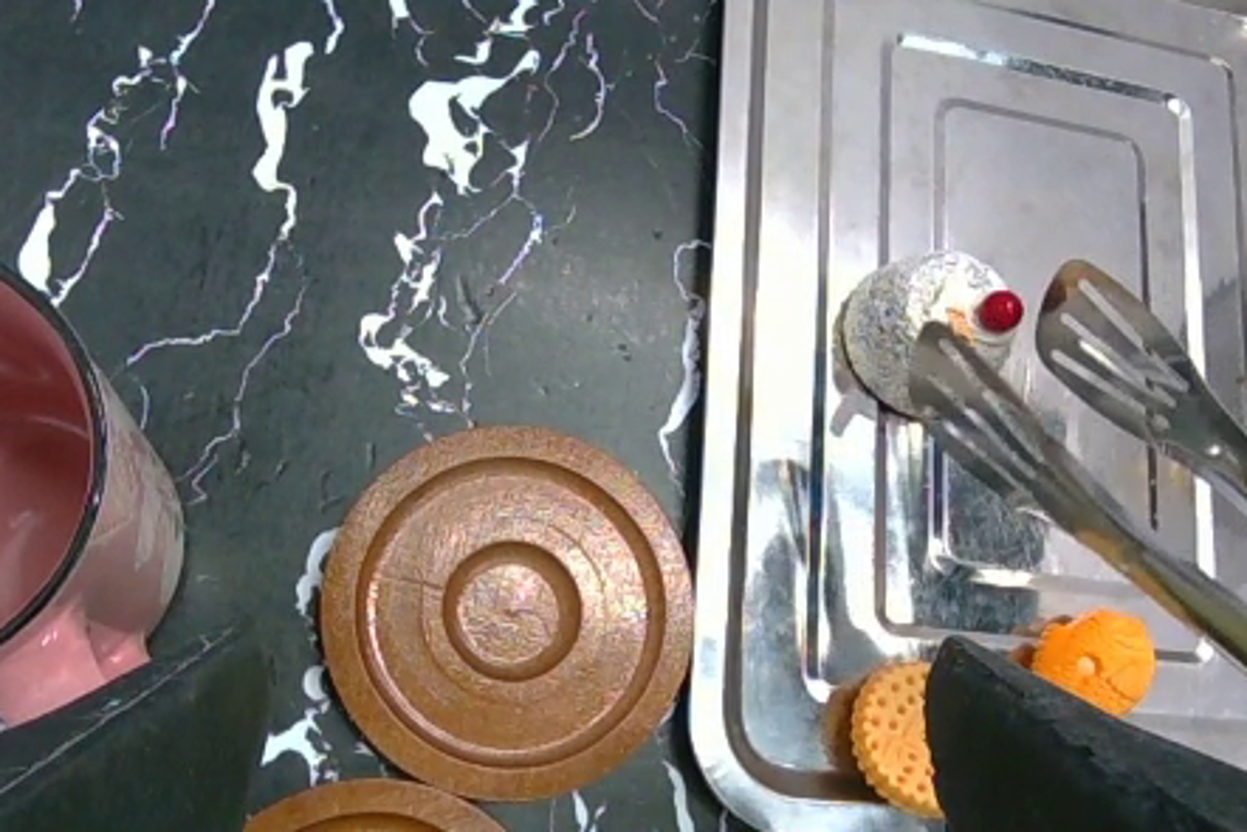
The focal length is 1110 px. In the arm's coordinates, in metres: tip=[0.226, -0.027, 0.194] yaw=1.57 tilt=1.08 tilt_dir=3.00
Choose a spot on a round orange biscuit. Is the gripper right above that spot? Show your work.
Round orange biscuit: at (892, 757)
Spot straight below the gripper: (448, 693)
Offset right in the picture ≈ 0.132 m
Offset up in the picture ≈ -0.019 m
Picture right, in the arm's axes = (cos(yaw), sin(yaw)) = (cos(1.57), sin(1.57)) = (0.001, 1.000)
Picture up, in the arm's axes = (-sin(yaw), cos(yaw)) = (-1.000, 0.001)
Move = offset right × picture right + offset up × picture up = 0.132 × (0.001, 1.000) + (-0.019) × (-1.000, 0.001) = (0.019, 0.132) m
Target = tip + move = (0.226, -0.027) + (0.019, 0.132) = (0.245, 0.105) m
Length of the move = √(0.019² + 0.132²) = 0.133 m
Lined up (within 0.02 m)? 0.133 ≥ 0.02, so no
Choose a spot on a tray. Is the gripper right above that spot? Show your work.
Tray: at (1005, 80)
Spot straight below the gripper: (448, 693)
Offset right in the picture ≈ 0.201 m
Offset up in the picture ≈ 0.227 m
Picture right, in the arm's axes = (cos(yaw), sin(yaw)) = (cos(1.57), sin(1.57)) = (0.001, 1.000)
Picture up, in the arm's axes = (-sin(yaw), cos(yaw)) = (-1.000, 0.001)
Move = offset right × picture right + offset up × picture up = 0.201 × (0.001, 1.000) + 0.227 × (-1.000, 0.001) = (-0.227, 0.201) m
Target = tip + move = (0.226, -0.027) + (-0.227, 0.201) = (-0.001, 0.174) m
Length of the move = √((-0.227)² + 0.201²) = 0.303 m
Lined up (within 0.02 m)? 0.303 ≥ 0.02, so no
